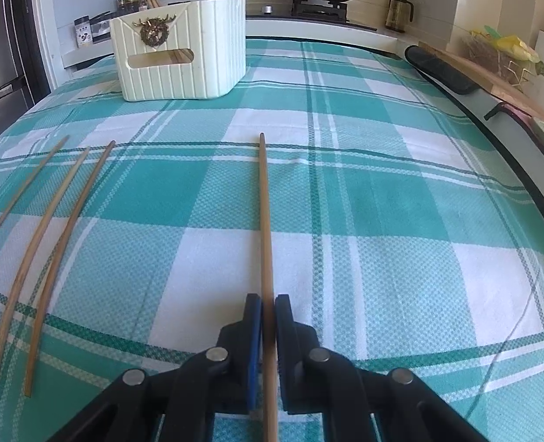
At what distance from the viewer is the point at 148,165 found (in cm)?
20.4

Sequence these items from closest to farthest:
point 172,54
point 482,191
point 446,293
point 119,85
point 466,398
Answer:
point 466,398, point 446,293, point 482,191, point 172,54, point 119,85

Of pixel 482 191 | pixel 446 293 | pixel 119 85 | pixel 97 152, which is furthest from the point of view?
pixel 119 85

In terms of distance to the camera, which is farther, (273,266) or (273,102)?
(273,102)

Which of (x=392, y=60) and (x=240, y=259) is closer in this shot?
(x=240, y=259)

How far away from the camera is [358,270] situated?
0.472 ft

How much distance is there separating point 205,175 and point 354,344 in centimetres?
15.1

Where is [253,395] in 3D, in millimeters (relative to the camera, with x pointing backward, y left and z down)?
(-64, 5, 49)

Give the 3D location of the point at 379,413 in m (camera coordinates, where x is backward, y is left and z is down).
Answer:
(-0.059, -0.032, 0.055)

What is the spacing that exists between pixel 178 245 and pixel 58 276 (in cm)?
8.5

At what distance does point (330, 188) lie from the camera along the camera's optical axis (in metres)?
0.19

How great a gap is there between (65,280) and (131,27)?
0.29m

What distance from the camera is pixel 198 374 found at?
65 mm

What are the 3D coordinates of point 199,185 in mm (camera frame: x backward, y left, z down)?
(-188, 52, -26)

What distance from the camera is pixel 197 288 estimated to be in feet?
0.44

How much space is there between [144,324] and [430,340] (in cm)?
14.8

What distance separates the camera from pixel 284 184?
7.54 inches

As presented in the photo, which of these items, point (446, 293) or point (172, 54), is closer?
point (446, 293)

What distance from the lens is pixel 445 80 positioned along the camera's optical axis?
372mm

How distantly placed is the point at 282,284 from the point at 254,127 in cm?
16.7

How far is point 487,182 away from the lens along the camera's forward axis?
21.3 centimetres

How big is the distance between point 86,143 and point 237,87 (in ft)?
0.67

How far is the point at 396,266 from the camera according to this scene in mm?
145
